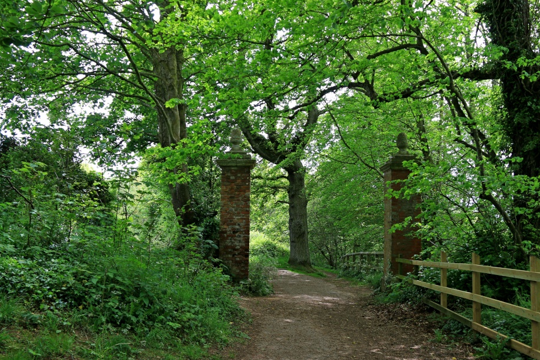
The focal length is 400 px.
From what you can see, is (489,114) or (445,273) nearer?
(445,273)

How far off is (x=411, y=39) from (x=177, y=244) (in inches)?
254

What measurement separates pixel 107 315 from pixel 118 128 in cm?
1099

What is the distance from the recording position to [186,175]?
10014 mm

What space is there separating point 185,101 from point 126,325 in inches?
223

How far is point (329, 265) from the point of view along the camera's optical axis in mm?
26844

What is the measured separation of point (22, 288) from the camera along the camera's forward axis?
4354 mm

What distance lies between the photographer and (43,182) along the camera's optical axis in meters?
7.27

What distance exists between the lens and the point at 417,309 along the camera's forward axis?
7868mm

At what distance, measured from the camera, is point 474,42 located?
8847mm

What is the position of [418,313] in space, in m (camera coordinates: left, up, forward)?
(-2.86, -2.57, 7.69)

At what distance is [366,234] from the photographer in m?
19.8

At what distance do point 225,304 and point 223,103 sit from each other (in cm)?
377

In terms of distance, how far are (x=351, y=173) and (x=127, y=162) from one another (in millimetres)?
10601

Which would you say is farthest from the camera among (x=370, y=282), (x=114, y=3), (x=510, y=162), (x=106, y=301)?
(x=370, y=282)

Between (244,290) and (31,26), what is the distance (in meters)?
8.15

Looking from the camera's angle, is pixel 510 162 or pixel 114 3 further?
pixel 114 3

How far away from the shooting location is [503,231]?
23.8 feet

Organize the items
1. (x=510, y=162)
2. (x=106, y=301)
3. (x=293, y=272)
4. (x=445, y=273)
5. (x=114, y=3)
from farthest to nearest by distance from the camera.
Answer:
(x=293, y=272), (x=114, y=3), (x=510, y=162), (x=445, y=273), (x=106, y=301)

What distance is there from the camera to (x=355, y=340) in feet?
21.5

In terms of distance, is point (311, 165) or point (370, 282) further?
point (311, 165)

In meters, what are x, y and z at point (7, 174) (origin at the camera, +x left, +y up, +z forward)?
(5.96, 0.13, 9.20)

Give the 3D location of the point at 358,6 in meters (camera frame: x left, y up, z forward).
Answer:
(-1.53, 2.99, 6.88)
